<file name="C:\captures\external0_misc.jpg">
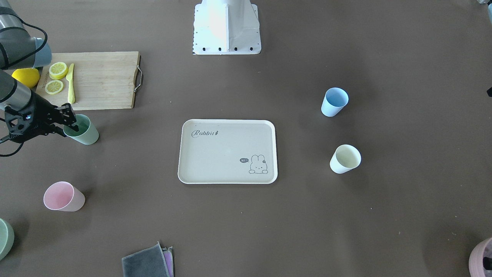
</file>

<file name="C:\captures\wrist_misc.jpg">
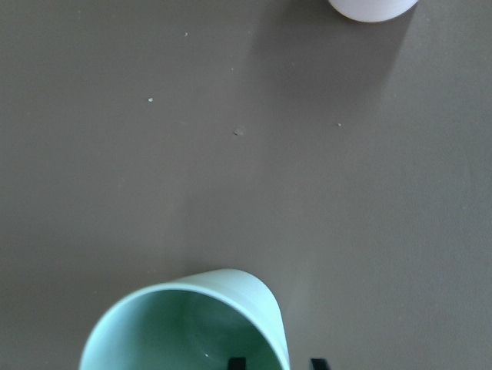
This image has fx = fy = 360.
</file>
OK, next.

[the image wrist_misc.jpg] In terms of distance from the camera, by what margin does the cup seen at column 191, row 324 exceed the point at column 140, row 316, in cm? 5.0
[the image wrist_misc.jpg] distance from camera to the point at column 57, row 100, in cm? 22.7
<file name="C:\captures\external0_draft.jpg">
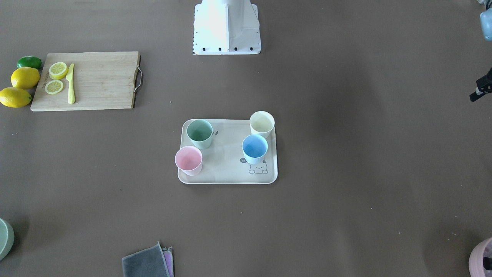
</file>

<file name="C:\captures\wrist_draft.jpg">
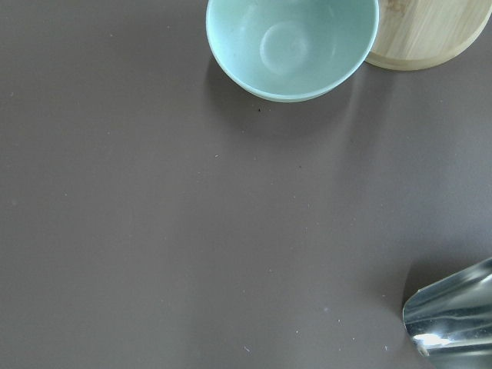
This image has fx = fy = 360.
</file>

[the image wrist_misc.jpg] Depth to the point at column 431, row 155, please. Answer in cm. 18.8
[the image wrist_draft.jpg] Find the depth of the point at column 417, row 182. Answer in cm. 31.1
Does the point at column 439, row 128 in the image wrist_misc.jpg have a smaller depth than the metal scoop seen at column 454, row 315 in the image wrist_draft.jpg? yes
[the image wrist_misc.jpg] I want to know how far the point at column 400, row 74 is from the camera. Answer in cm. 19.3
